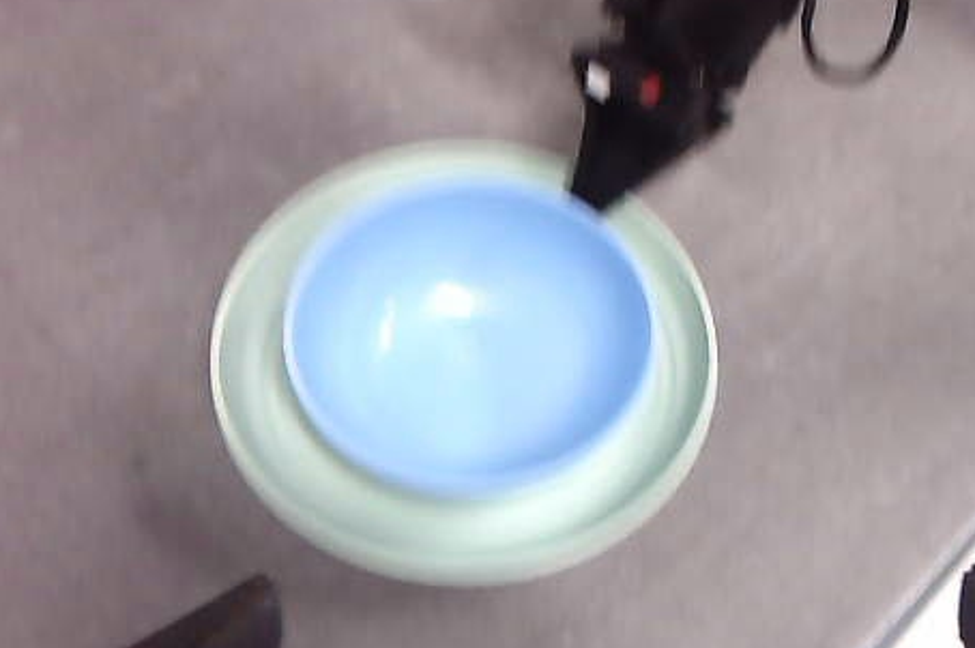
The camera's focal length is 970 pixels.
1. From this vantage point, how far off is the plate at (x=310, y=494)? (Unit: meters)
The z-distance from the camera to the plate at (x=310, y=494) is 0.371 m.
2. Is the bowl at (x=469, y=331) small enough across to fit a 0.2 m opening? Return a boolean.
True
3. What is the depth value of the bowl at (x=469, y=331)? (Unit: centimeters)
Along the camera's viewing axis, the bowl at (x=469, y=331) is 42.6 cm out.
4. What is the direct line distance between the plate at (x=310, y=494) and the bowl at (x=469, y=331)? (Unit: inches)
The 3D distance between the plate at (x=310, y=494) and the bowl at (x=469, y=331) comes to 3.9 in.
